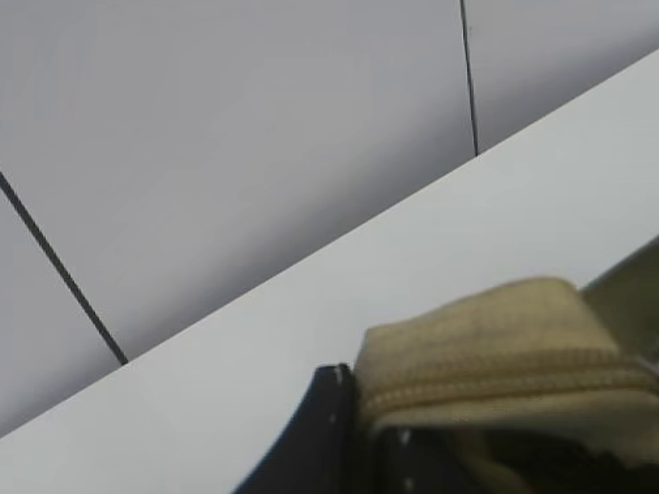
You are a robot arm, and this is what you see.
pixel 150,56 distance from viewpoint (centimeters): 41.9
range to pixel 159,433 (centimeters): 41.3
pixel 316,24 depth estimate (centimeters): 47.6
depth to pixel 76,411 (centimeters): 44.4
measured depth of pixel 208,159 (centimeters): 47.2
depth at pixel 366,421 (centimeters): 9.7
pixel 208,222 depth (centimeters): 49.4
